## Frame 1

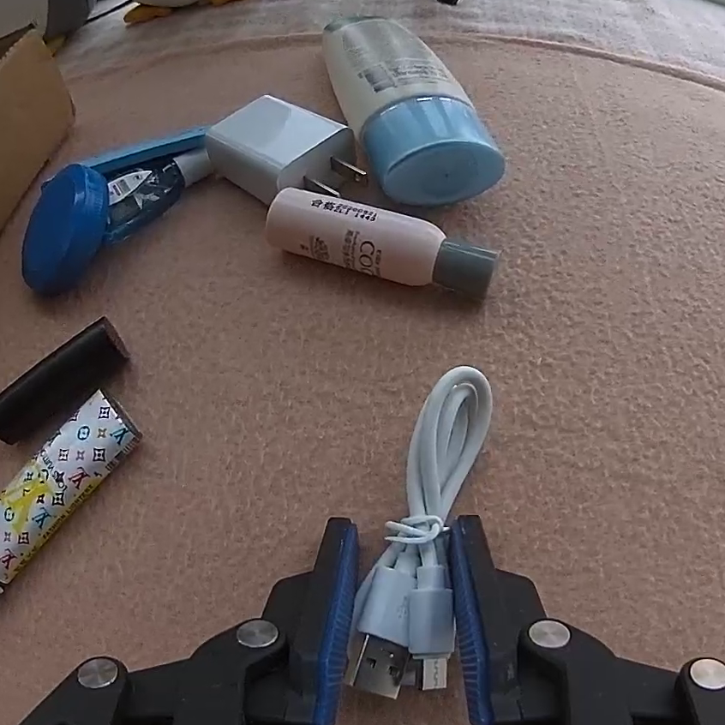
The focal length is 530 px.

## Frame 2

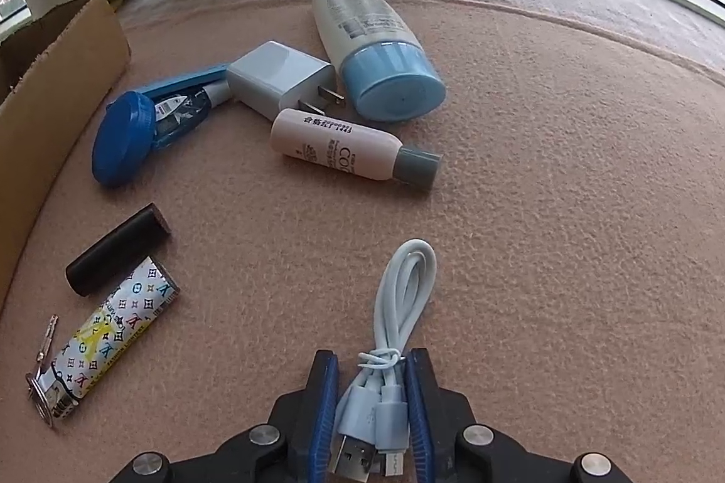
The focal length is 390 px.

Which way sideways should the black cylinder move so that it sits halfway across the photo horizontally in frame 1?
right
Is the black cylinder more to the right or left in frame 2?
left
